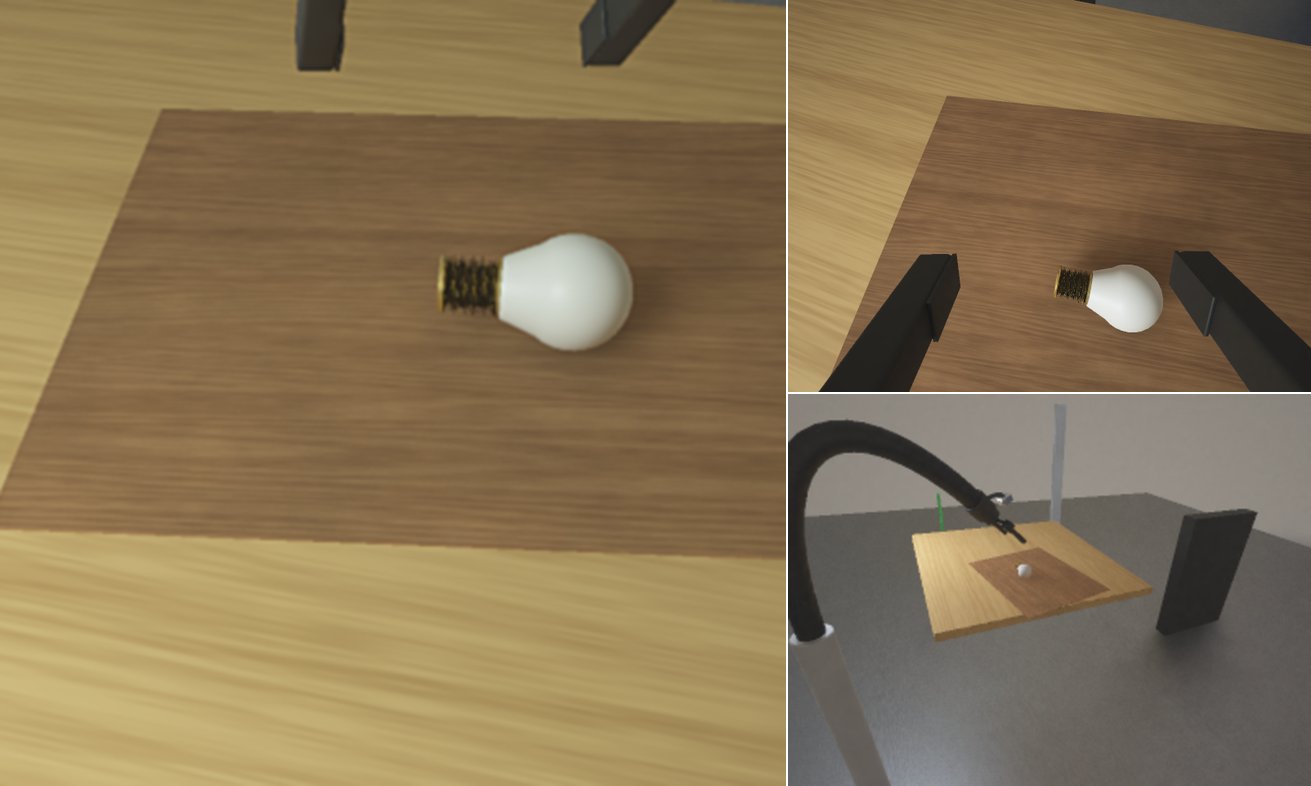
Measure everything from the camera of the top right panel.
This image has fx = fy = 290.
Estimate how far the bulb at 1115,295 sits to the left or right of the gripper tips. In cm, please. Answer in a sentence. The sideways correction needed to align the end effector with the bulb at 1115,295 is 4.0 cm right.
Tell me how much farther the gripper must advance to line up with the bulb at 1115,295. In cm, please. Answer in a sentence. Looking down the gripper's axis, the fingertips are behind the bulb at 1115,295 by 6.3 cm.
